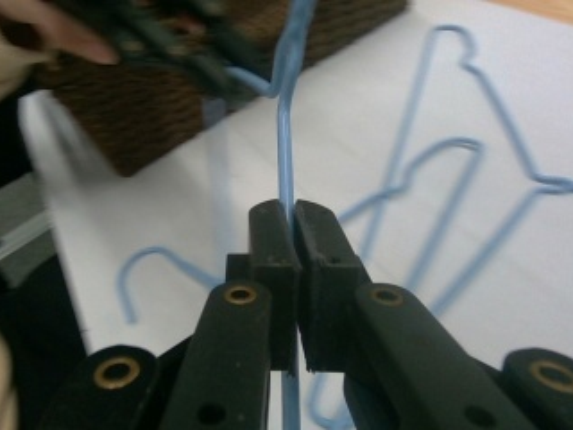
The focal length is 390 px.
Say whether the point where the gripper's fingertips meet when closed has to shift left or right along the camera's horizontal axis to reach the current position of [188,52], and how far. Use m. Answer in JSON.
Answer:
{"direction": "left", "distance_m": 0.049}

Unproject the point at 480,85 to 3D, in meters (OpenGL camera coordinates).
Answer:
(0.169, 0.114, -0.355)

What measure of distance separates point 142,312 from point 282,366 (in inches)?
9.05

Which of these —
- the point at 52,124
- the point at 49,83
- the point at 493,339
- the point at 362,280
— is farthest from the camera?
the point at 52,124

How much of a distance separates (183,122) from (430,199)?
23.0cm

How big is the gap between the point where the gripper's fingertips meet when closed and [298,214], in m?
0.014

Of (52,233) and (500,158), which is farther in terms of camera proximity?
(52,233)

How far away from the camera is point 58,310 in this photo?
1.304ft

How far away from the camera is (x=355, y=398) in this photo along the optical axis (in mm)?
73

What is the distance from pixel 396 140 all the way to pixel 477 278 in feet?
0.438

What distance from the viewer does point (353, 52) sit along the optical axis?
1.374 ft

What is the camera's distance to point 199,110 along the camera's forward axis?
370 millimetres

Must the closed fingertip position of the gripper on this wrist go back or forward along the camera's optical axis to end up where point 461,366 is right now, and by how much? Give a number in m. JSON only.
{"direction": "back", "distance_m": 0.058}

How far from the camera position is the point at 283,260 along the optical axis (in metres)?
0.078

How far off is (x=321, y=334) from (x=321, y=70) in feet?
1.241

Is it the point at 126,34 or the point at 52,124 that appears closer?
the point at 126,34

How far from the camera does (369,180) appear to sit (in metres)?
0.315

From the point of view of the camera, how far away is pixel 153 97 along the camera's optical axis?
33.5 cm

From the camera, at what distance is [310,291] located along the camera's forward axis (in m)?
0.078

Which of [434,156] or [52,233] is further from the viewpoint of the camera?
[52,233]

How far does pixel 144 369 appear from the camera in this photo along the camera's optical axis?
0.178 ft

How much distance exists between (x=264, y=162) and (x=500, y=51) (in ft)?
0.797

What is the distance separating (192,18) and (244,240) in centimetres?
15.9

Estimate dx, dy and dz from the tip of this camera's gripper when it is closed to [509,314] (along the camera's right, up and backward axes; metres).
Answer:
(0.130, -0.051, -0.124)

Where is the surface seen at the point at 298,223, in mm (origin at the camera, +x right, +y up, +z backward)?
(3, -2, -96)

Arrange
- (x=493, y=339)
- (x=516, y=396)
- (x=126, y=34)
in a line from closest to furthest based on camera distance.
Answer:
(x=516, y=396) < (x=126, y=34) < (x=493, y=339)

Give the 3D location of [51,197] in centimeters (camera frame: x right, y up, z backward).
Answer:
(-23.8, 1.7, -37.3)
